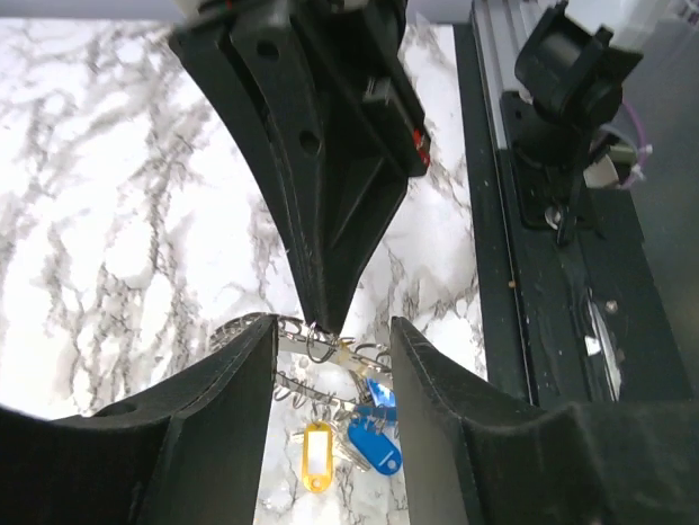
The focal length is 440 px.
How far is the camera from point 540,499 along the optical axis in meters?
0.04

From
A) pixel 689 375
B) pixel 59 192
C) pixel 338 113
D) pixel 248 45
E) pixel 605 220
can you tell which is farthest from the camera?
pixel 59 192

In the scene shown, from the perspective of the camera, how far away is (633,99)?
0.52 metres

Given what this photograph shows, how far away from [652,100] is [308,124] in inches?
21.38

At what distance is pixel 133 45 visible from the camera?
602mm

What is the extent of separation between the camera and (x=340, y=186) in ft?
0.61

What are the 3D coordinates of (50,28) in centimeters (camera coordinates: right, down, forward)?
(-42.3, -33.0, 62.5)

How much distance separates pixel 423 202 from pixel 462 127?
0.12 m

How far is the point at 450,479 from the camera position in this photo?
0.06 meters

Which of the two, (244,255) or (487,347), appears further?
(244,255)

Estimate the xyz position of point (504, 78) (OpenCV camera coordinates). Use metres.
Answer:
(0.195, -0.231, 0.552)

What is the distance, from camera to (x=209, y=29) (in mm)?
155

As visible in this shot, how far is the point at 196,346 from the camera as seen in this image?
37.5 cm

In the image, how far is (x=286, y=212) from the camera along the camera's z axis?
7.02 inches

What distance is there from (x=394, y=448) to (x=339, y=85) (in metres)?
0.27

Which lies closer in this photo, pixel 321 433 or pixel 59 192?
pixel 321 433

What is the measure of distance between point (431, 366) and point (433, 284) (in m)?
0.31

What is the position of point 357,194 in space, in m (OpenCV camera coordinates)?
(0.003, -0.029, 0.190)

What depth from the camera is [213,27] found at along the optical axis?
0.15 m

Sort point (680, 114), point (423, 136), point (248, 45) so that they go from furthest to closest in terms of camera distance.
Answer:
point (680, 114) → point (423, 136) → point (248, 45)

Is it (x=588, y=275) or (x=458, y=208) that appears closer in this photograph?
(x=588, y=275)

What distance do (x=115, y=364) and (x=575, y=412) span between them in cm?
40.4

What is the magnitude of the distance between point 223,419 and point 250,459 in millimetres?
29
